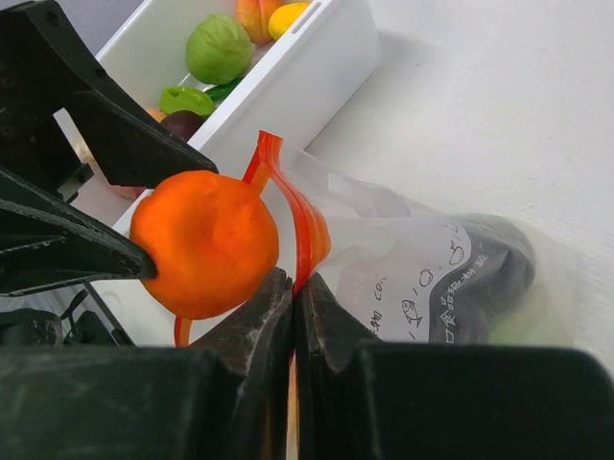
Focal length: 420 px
Distance (the spot at pixel <22, 38>, the spot at pixel <498, 119>) (cm)	38.9
depth to the spot at pixel <498, 119> (cm)	40.7
shallower of the spot at pixel <22, 38> and the spot at pixel <557, 287>	spot at pixel <22, 38>
depth separation the spot at pixel <290, 290> to the spot at pixel <558, 231> (cm)	22.0
farthest of the spot at pixel <594, 313> and the spot at pixel <325, 32>	spot at pixel <325, 32>
